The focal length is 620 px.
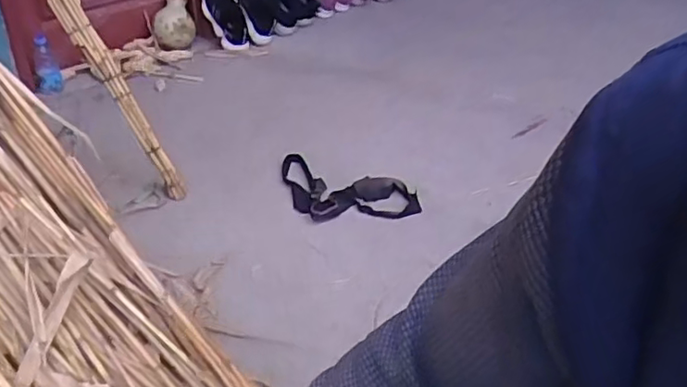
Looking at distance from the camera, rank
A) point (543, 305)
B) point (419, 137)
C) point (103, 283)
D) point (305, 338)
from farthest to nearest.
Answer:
point (419, 137), point (305, 338), point (103, 283), point (543, 305)

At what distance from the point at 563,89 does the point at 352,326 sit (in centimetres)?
120.7

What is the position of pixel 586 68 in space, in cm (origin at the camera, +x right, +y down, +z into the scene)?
(80.0, -41.0, 204.6)

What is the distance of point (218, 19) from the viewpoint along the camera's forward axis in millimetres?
1939

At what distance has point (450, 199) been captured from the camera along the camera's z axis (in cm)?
143.4

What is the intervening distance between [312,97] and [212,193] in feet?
1.571

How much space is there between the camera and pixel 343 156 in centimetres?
152.1

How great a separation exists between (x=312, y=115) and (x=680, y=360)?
5.073ft

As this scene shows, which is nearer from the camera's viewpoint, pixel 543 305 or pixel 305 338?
pixel 543 305

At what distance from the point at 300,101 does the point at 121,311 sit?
3.685 feet

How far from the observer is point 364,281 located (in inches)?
46.61

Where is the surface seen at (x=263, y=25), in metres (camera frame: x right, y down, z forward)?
(-0.260, -0.545, 2.016)

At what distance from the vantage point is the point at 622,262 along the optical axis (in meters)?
0.247

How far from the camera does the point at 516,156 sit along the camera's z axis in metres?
1.600

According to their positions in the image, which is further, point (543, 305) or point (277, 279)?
point (277, 279)

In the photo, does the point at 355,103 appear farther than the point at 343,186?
Yes

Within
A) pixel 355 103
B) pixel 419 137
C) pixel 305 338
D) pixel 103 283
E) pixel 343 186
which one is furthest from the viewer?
pixel 355 103

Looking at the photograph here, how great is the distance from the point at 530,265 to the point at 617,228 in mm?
49

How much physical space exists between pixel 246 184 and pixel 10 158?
75.2 cm

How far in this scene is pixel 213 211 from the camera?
136.3cm

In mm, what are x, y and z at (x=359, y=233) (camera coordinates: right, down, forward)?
(35, 86, 1326)

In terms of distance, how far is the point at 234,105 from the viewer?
174.5 cm

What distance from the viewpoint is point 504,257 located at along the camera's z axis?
1.145 feet
